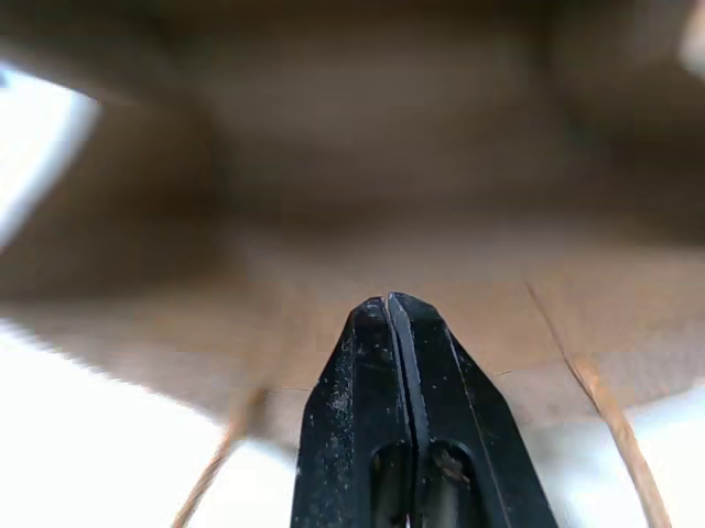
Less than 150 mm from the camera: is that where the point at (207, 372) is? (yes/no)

yes

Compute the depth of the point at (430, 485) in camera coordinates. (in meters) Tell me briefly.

The range from the camera to the point at (430, 485) is 0.064 m.

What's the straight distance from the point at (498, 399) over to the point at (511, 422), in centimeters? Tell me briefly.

The point at (498, 399) and the point at (511, 422) sit about 0.4 cm from each other.

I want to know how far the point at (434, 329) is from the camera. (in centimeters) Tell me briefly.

From the viewpoint of this photo, the point at (434, 329) is 6.6 cm away.

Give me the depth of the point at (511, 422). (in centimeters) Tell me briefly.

The z-distance from the camera to the point at (511, 422) is 5.8 cm.

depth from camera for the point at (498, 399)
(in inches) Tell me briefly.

The camera is separated from the point at (498, 399) by 2.4 in.

